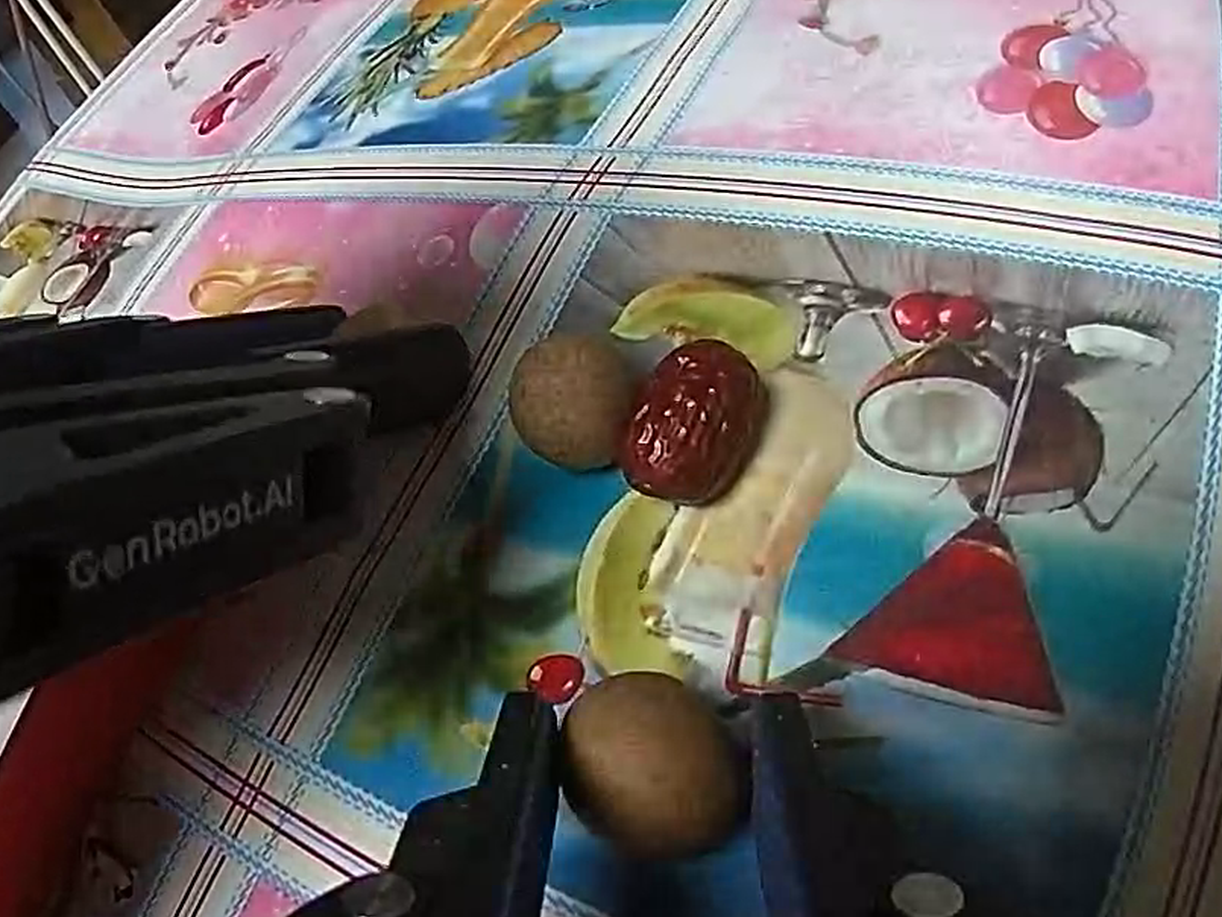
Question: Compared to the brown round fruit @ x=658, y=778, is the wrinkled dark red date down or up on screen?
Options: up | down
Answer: up

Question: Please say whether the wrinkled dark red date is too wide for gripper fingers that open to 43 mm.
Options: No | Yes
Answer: No

